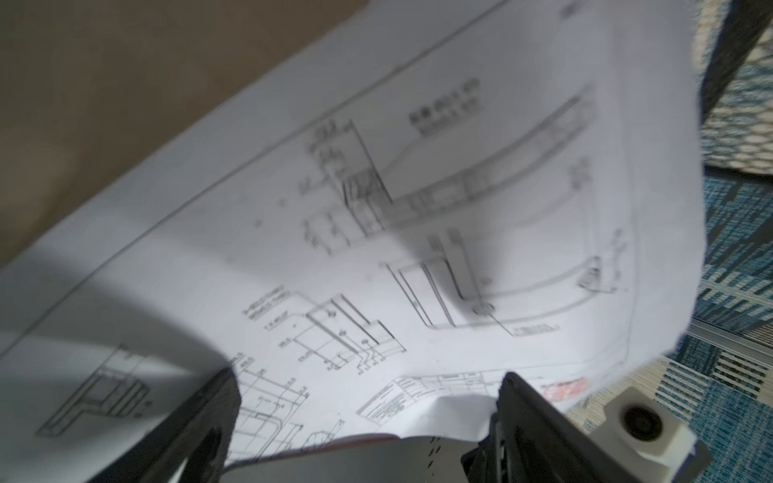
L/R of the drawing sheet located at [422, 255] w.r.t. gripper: right
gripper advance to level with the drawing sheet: 0.019 metres
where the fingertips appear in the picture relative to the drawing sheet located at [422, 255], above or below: below
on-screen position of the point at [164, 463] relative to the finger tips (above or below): below
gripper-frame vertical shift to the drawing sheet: 0.040 metres up
